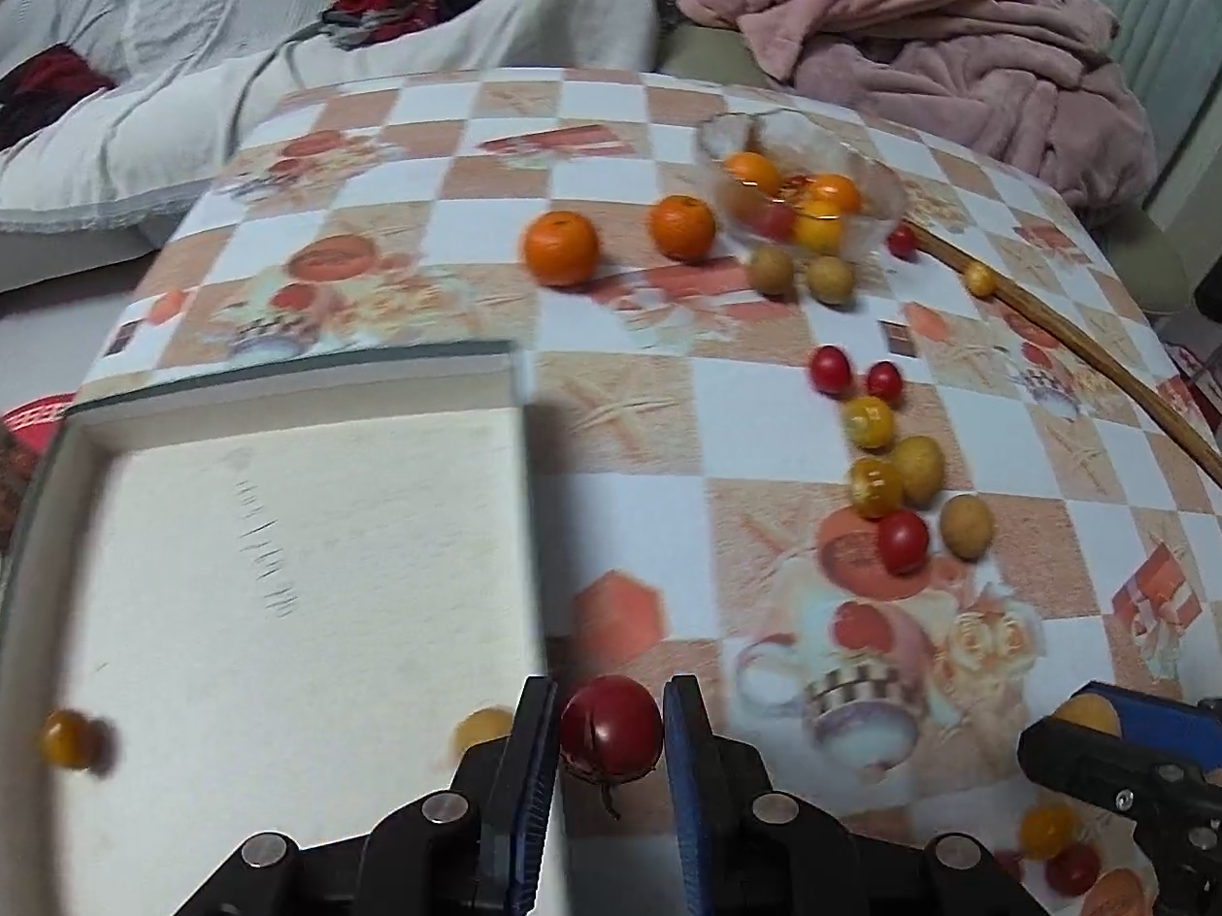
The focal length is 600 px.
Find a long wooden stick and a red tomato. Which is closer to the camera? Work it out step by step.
Long wooden stick: pixel (1101, 359), depth ≈ 29.6 cm
Red tomato: pixel (611, 732), depth ≈ 11.1 cm
Depths: 11.1 < 29.6
Answer: red tomato
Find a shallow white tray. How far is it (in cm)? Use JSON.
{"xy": [267, 557], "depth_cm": 19.1}
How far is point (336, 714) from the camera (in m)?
0.170
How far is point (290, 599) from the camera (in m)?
0.185
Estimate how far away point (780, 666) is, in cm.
19.6
